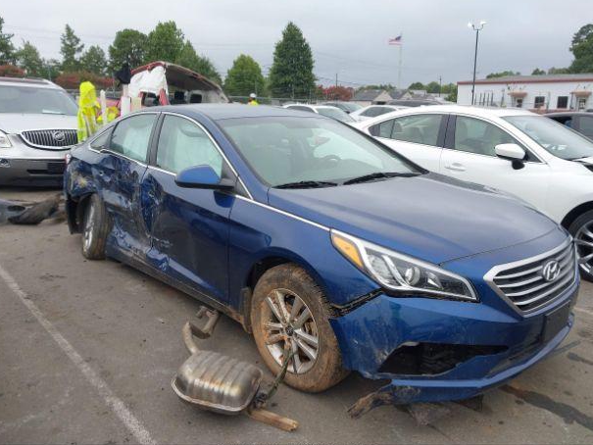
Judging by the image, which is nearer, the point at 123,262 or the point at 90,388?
the point at 90,388

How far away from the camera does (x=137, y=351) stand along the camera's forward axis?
134 inches

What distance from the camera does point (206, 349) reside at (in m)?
3.42

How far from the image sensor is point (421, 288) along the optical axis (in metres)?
2.40

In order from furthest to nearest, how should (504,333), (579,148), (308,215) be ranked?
(579,148) → (308,215) → (504,333)

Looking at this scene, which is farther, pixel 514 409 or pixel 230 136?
pixel 230 136

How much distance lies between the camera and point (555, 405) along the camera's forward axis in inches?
112

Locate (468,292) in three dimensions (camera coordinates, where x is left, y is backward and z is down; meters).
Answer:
(-0.79, -2.39, 0.32)

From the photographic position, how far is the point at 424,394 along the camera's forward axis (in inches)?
94.7

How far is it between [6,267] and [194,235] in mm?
2640

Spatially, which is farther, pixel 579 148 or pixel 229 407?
pixel 579 148

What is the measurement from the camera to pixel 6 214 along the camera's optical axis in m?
6.48

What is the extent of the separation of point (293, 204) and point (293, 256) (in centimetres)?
33

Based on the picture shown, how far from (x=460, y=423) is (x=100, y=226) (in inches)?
138

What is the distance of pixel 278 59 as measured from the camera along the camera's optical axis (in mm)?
75224

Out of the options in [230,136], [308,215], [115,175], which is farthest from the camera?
[115,175]

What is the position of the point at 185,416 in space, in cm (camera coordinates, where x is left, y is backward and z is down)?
(58, -274, 102)

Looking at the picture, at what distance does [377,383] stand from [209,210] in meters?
1.49

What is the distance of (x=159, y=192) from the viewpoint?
383cm

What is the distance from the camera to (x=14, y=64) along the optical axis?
73.9 meters

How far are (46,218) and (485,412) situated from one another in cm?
582

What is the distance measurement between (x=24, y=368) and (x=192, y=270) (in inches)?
46.1

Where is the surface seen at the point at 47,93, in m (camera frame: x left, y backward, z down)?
(4.58, -9.58, -2.37)
